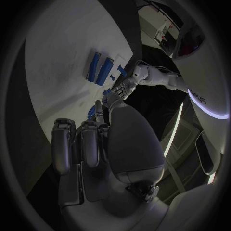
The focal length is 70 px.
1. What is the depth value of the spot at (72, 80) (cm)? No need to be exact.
roughly 12 centimetres
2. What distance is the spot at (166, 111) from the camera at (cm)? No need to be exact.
roughly 102 centimetres
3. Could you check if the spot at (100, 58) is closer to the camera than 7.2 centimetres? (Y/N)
N
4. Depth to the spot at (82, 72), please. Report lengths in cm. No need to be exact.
roughly 13 centimetres
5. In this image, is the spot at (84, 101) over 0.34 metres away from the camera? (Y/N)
N
